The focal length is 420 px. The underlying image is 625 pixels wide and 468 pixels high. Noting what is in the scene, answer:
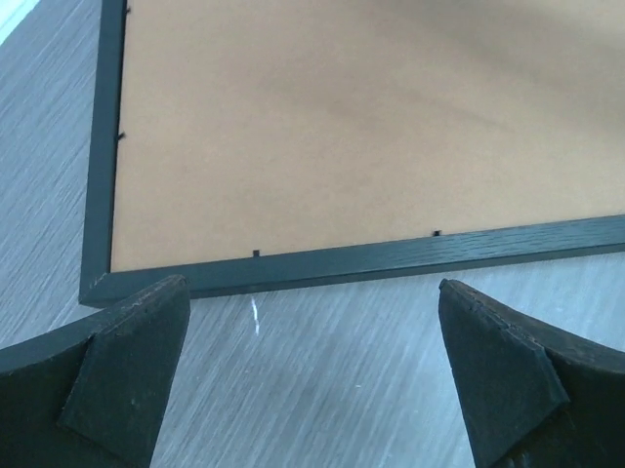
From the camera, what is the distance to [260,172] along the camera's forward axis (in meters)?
0.287

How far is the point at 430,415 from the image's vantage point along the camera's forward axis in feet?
0.822

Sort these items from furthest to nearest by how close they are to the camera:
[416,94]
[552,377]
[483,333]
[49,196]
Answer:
1. [49,196]
2. [416,94]
3. [483,333]
4. [552,377]

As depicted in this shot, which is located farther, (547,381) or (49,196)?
(49,196)

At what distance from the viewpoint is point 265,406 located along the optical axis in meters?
0.261

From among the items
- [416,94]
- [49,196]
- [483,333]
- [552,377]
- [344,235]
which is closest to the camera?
[552,377]

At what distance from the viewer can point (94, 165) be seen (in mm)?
295

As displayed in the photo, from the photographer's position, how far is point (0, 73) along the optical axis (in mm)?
360

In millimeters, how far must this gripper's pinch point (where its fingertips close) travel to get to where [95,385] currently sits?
78

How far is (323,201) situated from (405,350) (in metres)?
0.108

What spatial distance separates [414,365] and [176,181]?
7.79 inches

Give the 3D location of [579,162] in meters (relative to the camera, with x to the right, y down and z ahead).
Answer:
(0.175, -0.047, 0.271)

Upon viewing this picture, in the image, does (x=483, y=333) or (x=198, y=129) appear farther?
(x=198, y=129)

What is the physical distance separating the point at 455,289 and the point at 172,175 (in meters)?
0.221

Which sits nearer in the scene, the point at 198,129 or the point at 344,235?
the point at 344,235

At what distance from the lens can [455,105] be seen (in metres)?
0.291

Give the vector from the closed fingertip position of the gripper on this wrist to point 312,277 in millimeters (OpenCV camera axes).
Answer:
(0, 8, 109)

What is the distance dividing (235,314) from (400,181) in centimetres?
14.0

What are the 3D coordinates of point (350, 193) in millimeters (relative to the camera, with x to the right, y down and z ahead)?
(25, -26, 277)

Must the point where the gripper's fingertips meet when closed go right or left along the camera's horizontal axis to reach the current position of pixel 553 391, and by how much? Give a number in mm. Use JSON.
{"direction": "right", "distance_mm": 44}

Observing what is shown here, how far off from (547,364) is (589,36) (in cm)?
31.8

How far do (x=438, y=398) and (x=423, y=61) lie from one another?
23.0cm

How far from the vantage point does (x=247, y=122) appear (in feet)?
0.983

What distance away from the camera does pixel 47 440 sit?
2.85 inches

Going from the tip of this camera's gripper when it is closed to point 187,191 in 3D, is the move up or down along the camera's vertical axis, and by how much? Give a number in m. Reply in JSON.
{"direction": "up", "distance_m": 0.048}

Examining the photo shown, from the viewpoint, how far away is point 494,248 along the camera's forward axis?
25.3 centimetres

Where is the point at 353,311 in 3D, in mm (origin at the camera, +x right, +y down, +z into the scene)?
(26, 50, 273)
